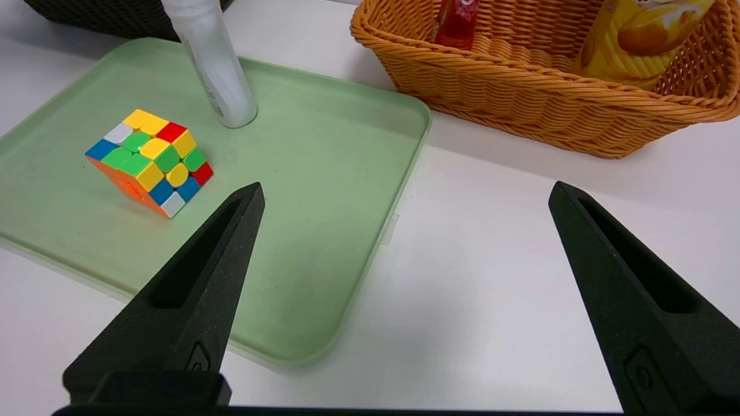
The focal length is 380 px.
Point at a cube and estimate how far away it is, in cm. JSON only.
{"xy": [147, 156], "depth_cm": 27.4}
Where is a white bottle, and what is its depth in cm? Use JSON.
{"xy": [211, 64], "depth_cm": 33.1}
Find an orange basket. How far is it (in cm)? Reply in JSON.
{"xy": [504, 85], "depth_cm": 29.3}
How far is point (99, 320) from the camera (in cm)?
26.7
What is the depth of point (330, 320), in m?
0.262
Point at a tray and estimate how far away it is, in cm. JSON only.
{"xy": [327, 146], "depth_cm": 35.9}
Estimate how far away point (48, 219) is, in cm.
31.7
